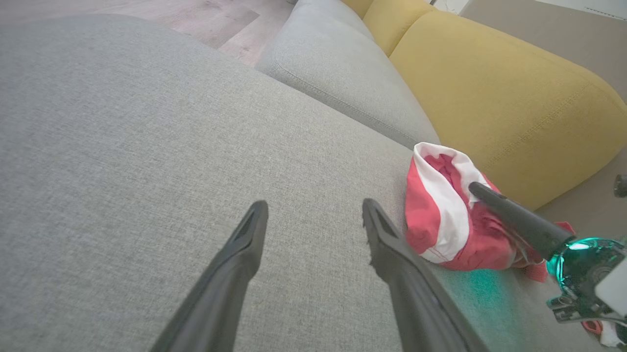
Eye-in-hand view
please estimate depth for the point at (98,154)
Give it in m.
Its depth is about 0.154 m.

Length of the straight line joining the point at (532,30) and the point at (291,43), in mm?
Straight line: 1090 mm.

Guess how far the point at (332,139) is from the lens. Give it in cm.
Close to 30.3 cm.

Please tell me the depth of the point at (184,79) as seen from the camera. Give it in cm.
It's roughly 25.1 cm from the lens.

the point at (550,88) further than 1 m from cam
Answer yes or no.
no

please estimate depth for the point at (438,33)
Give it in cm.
Somewhere near 103.1 cm.

